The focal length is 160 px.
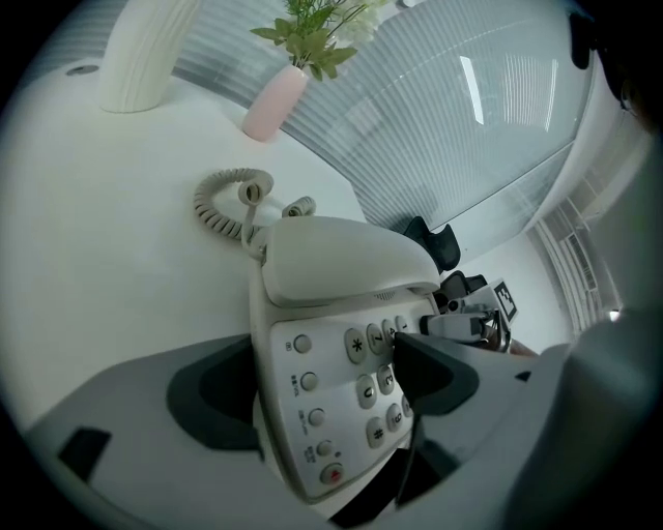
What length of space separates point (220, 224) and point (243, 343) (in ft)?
0.322

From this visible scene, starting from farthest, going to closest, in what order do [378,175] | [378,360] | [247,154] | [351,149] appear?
[378,175]
[351,149]
[247,154]
[378,360]

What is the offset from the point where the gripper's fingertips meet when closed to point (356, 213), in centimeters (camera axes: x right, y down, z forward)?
(5.2, -17.6, 26.2)

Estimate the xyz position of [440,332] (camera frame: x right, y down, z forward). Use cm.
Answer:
(10.4, 6.7, 12.5)

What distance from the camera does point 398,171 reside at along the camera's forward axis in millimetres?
508

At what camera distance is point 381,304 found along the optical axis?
0.334 feet

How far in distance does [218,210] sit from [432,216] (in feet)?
3.312

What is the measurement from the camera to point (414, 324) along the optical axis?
131 mm

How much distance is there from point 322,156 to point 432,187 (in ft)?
1.724

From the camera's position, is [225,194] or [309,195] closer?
[225,194]

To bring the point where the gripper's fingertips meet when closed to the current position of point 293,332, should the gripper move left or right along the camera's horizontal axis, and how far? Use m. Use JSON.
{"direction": "left", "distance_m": 0.028}

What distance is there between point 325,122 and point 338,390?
0.506 meters

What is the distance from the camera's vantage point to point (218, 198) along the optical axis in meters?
0.123

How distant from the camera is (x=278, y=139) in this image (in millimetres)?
251

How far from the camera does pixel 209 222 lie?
0.344 feet

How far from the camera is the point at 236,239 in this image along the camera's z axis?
0.419 feet

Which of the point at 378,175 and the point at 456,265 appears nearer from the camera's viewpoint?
the point at 378,175

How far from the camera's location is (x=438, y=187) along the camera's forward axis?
1.988 ft

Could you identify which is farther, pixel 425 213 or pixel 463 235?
pixel 463 235

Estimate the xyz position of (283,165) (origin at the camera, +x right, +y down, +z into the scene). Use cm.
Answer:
(-8.2, -16.5, 23.1)

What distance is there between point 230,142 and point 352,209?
282 millimetres

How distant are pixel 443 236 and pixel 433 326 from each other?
0.840 meters

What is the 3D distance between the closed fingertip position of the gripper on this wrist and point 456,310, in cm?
20.6

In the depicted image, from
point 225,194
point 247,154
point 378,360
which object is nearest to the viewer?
point 378,360

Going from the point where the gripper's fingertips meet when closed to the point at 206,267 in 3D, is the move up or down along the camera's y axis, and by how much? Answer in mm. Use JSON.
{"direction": "up", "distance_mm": 50}

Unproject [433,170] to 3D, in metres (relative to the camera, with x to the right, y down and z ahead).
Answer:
(0.411, -0.380, 0.515)

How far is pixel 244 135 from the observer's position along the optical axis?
187mm
